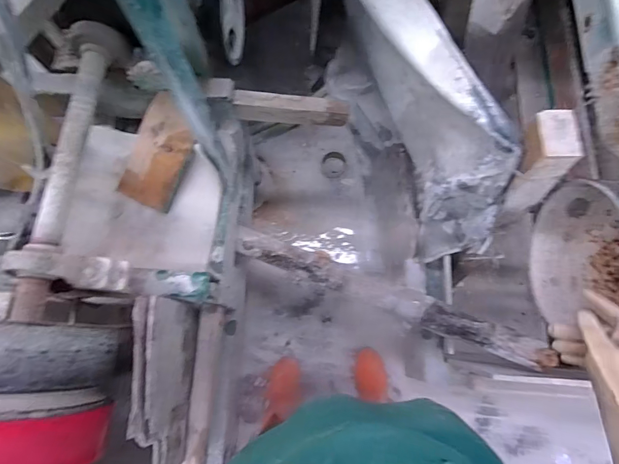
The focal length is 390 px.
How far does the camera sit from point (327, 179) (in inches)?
52.60

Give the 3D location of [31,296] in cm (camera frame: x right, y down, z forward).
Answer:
(-41.5, 9.5, 60.0)

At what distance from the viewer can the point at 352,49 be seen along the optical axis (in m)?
1.299

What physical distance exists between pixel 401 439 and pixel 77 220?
0.776 m

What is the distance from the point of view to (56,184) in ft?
2.114

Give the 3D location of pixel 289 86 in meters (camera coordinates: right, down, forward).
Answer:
(-0.073, -0.549, 1.451)

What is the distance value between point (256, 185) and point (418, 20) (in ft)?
2.333

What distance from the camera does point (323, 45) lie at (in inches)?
57.59

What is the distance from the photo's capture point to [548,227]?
0.765 meters

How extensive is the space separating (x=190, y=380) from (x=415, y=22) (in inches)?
32.51

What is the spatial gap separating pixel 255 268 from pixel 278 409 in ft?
1.299

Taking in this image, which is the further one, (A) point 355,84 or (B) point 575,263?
(A) point 355,84

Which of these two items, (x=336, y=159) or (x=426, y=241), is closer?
(x=426, y=241)

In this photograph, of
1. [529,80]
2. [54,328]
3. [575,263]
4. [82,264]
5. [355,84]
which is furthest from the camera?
[355,84]

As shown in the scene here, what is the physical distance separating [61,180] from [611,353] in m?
0.788

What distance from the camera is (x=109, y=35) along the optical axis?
696 mm

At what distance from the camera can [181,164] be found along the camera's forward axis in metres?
0.838

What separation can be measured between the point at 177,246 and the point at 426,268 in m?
0.632

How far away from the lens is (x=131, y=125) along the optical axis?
0.973 metres

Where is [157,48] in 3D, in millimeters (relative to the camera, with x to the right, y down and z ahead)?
(-189, -230, 481)

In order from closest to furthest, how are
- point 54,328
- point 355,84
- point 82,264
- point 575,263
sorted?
point 54,328 < point 82,264 < point 575,263 < point 355,84

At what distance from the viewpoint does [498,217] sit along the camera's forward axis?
2.418 feet

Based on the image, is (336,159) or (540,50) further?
(336,159)
